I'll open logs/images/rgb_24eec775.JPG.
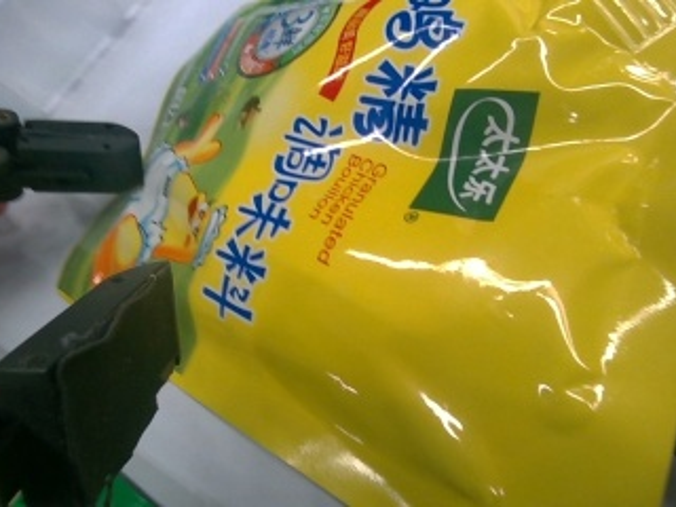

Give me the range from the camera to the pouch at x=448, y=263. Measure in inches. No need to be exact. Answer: 4 inches
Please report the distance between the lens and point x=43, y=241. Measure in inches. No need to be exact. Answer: 8 inches
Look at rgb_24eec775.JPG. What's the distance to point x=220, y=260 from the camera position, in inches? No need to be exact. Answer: 5 inches
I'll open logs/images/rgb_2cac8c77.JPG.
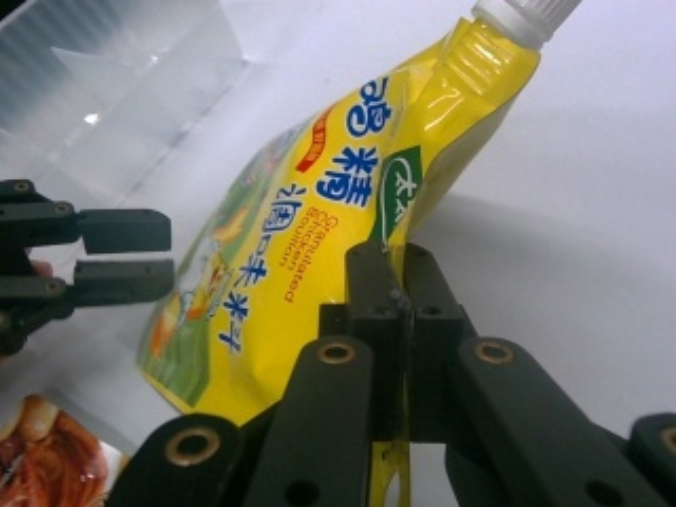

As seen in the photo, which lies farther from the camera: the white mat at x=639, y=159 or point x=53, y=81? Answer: point x=53, y=81
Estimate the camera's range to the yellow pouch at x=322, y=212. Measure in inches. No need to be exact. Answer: 5 inches
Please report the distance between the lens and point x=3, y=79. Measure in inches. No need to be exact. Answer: 14 inches
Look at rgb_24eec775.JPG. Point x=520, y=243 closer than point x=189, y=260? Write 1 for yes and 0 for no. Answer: 1
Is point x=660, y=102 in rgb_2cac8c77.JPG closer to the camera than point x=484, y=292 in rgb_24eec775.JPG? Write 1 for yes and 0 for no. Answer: 0
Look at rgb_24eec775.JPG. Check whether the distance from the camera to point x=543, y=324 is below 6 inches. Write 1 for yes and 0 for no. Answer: 1
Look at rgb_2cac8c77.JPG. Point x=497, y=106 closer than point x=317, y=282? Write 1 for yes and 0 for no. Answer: 1
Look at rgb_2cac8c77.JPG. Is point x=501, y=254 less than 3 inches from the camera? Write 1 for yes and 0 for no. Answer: 0
